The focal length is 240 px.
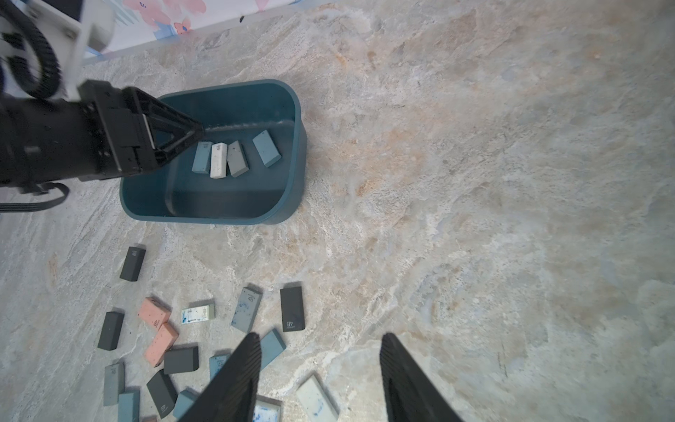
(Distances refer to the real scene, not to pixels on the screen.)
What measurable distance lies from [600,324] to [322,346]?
256mm

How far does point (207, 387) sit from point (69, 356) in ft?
1.56

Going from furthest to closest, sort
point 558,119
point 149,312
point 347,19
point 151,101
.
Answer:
point 347,19
point 149,312
point 558,119
point 151,101

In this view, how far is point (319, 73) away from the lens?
34.5 cm

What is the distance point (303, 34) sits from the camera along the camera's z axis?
0.37 meters

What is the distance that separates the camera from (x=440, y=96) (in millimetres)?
302

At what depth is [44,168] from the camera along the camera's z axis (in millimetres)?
156

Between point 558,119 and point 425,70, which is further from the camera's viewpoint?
point 425,70

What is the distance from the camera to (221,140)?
1.150ft

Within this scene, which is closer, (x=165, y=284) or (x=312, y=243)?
(x=312, y=243)

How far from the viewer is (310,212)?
303 mm

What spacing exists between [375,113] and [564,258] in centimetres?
24.2

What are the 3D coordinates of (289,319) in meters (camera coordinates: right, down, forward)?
(-0.055, 0.115, 0.270)

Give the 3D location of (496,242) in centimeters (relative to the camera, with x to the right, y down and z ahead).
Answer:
(16.2, 3.0, 25.6)

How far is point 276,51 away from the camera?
0.37 meters

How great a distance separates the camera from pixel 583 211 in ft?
0.81

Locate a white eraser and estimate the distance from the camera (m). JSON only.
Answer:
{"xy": [218, 160], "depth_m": 0.325}

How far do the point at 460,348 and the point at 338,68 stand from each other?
0.35m
